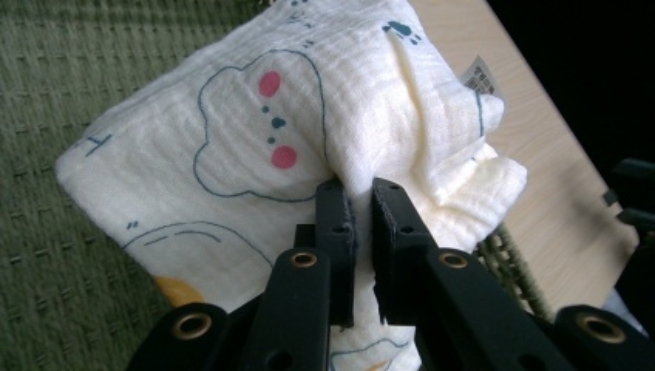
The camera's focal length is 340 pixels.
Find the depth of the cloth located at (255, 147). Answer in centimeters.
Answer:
about 11.3 centimeters
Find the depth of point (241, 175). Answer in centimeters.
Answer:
about 11.3 centimeters
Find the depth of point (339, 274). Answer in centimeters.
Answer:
about 7.9 centimeters
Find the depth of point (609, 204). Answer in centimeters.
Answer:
about 54.9 centimeters
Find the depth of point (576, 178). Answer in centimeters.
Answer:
about 53.5 centimeters
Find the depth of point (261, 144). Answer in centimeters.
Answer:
about 11.4 centimeters
